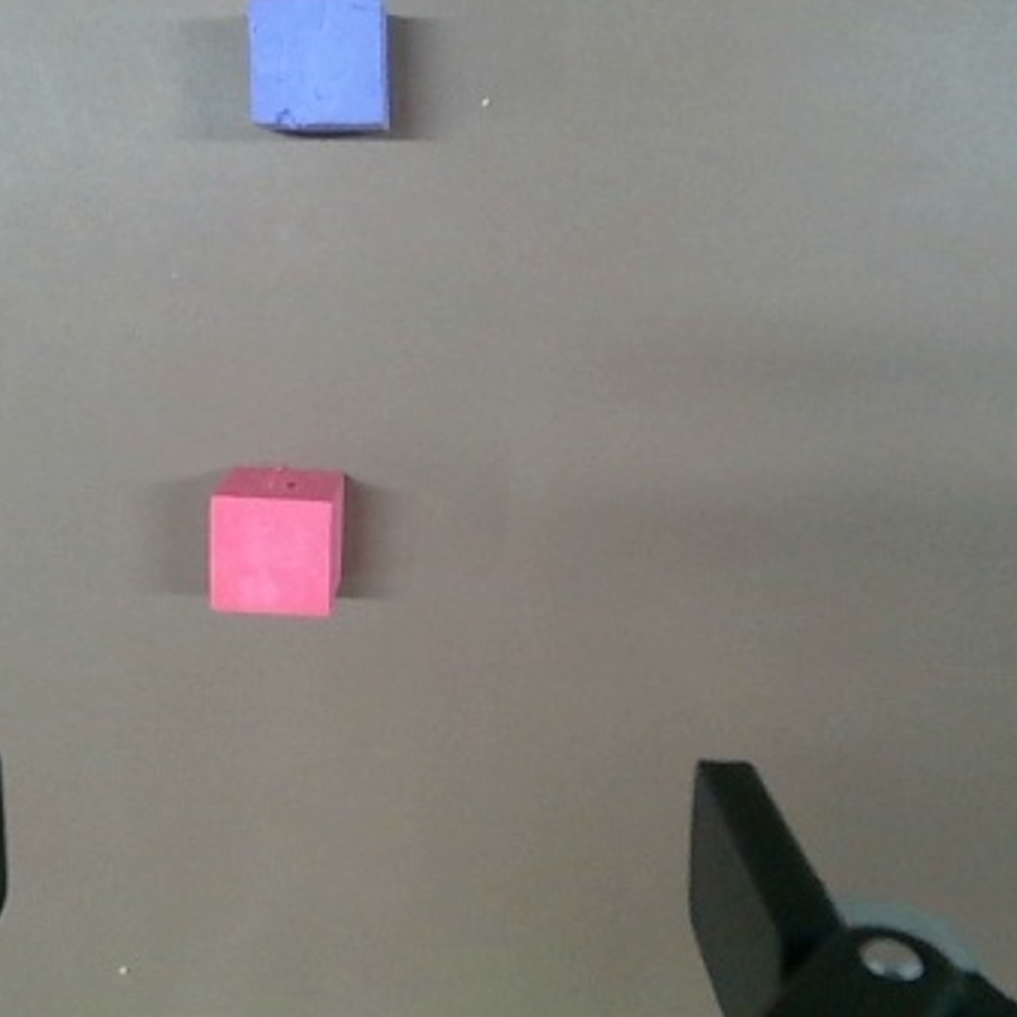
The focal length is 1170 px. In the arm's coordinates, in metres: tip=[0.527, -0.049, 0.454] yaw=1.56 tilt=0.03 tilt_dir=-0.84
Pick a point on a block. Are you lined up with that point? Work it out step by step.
Block: at (276, 514)
Going straight down, the gripper lands at: (425, 406)
Gap right in the picture ≈ -0.073 m
Gap up in the picture ≈ -0.045 m
Picture right, in the arm's axes = (cos(yaw), sin(yaw)) = (cos(1.56), sin(1.56)) = (0.011, 1.000)
Picture up, in the arm's axes = (-sin(yaw), cos(yaw)) = (-1.000, 0.011)
Move = gap right × picture right + gap up × picture up = -0.073 × (0.011, 1.000) + (-0.045) × (-1.000, 0.011) = (0.044, -0.073) m
New position = tip + move = (0.527, -0.049) + (0.044, -0.073) = (0.571, -0.122) m
Length of the move = √(0.044² + (-0.073)²) = 0.085 m
Lined up (within 0.02 m)? 0.085 ≥ 0.02, so no
